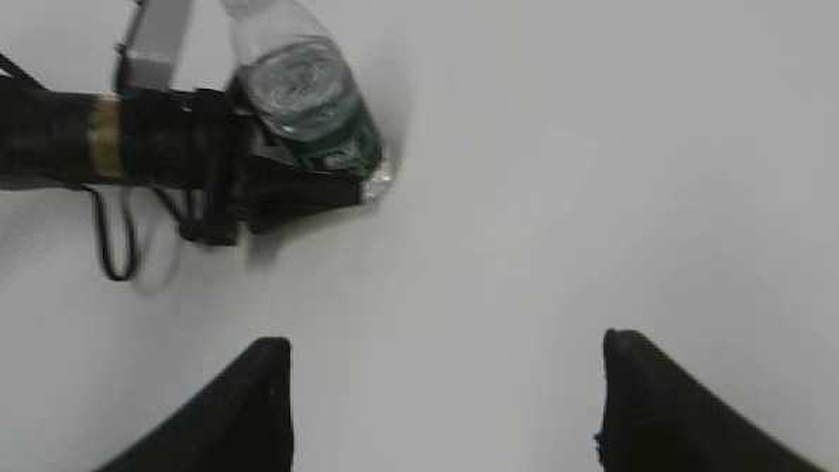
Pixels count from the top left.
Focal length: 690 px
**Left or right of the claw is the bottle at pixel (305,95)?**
left

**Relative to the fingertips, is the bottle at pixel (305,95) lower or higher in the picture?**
higher

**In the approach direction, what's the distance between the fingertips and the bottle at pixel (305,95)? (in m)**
0.279 m

